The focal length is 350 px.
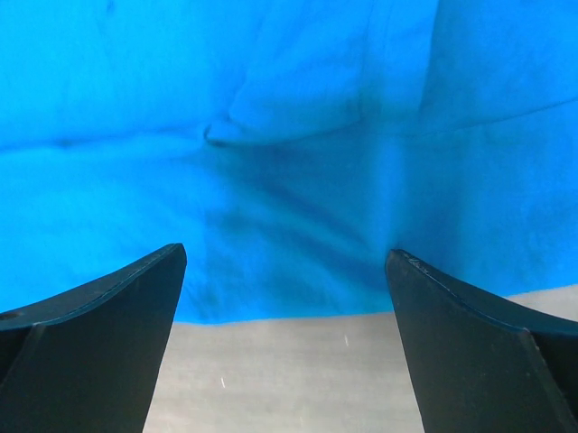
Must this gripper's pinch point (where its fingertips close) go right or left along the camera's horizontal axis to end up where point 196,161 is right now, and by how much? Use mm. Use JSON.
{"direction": "left", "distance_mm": 42}

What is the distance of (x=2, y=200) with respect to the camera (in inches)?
8.41

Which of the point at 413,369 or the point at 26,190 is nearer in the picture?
the point at 413,369

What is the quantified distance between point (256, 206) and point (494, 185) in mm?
98

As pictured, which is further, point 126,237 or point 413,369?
point 126,237

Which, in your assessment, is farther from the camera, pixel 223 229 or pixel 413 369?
pixel 223 229

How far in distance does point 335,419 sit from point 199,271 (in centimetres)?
10.0

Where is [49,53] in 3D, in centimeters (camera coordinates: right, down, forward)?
(-12.8, -8.6, 18.5)

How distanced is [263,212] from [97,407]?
98 mm

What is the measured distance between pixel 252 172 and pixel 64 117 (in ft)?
0.372

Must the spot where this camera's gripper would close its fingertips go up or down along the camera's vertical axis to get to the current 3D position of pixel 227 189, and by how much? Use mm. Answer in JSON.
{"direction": "up", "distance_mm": 30}

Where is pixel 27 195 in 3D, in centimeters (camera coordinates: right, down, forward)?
(-15.5, -1.2, 20.6)

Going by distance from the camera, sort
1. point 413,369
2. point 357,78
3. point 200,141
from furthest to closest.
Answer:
point 200,141 → point 357,78 → point 413,369

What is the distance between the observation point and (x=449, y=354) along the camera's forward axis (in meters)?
0.092

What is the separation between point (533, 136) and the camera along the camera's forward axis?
0.128 meters

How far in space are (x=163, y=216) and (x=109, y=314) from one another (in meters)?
0.095

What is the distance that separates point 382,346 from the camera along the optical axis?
0.161 m

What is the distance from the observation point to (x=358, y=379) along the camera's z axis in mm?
167

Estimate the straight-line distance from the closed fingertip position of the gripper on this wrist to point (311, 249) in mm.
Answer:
16

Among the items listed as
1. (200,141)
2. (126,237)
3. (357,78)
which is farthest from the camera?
(126,237)

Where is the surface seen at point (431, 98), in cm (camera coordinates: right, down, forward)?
(5.4, -4.5, 13.6)

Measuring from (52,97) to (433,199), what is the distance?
20.1 cm

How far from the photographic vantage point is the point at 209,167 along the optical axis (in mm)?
167

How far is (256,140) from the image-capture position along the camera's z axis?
0.159 m

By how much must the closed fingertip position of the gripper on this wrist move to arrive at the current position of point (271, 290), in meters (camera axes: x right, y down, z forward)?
(-0.006, 0.017, 0.020)

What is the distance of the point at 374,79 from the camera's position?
141 mm

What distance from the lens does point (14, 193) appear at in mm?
209
